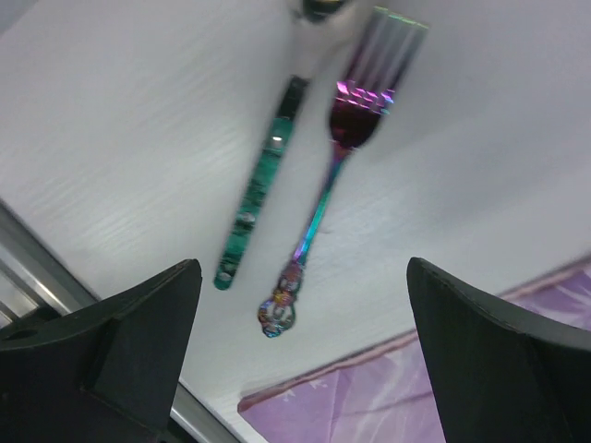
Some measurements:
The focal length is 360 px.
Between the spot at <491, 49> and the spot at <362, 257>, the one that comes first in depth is the spot at <491, 49>.
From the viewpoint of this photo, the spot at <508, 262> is two hundred ten millimetres away.
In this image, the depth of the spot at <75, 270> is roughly two hundred thirty-eight millimetres.
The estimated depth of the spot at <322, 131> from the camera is one hundred eighty-six millimetres.
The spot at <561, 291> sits two hundred eleven millimetres from the camera.
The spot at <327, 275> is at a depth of two hundred twenty-five millimetres.
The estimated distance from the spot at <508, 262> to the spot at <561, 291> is thirty-seven millimetres.
